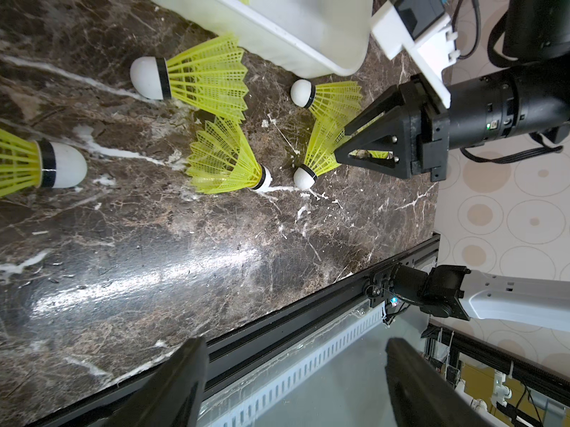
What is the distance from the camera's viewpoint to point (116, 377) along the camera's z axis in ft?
0.682

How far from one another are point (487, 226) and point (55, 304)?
2.841 ft

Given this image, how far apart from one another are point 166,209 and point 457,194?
782mm

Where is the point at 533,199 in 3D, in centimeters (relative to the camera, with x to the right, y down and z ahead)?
(62.2, -3.2, 56.9)

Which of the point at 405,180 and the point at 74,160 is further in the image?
the point at 405,180

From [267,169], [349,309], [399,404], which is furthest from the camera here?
[349,309]

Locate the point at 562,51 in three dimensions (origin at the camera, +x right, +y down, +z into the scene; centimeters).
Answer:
(19.6, -10.7, 15.9)

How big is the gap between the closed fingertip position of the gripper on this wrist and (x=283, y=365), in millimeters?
281

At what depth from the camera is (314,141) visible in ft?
0.941

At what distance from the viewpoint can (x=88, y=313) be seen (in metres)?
0.189

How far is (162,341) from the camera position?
229 millimetres

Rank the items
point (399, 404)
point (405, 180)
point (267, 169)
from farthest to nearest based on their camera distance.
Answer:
point (405, 180)
point (267, 169)
point (399, 404)

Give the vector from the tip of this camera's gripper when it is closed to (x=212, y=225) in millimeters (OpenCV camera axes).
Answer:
(-77, -39, 148)

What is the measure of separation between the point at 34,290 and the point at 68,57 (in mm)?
147

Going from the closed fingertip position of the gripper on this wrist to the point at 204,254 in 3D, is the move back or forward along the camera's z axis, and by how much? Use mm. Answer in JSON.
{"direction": "forward", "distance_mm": 148}

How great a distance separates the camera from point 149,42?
19.0 centimetres

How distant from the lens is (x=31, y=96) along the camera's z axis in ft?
0.510

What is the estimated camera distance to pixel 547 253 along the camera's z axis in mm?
559

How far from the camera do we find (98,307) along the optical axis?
7.59 inches

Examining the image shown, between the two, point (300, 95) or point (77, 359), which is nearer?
point (77, 359)

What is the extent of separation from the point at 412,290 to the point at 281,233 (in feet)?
1.102

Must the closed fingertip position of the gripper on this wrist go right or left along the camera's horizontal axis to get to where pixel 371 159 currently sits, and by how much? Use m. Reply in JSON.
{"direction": "right", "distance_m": 0.091}

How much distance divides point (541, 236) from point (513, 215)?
72 millimetres

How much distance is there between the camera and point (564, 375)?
0.550 meters

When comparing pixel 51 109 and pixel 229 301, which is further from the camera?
pixel 229 301

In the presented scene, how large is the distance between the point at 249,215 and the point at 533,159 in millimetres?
729

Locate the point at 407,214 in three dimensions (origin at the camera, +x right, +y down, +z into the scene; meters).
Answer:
(0.289, 0.002, 0.552)
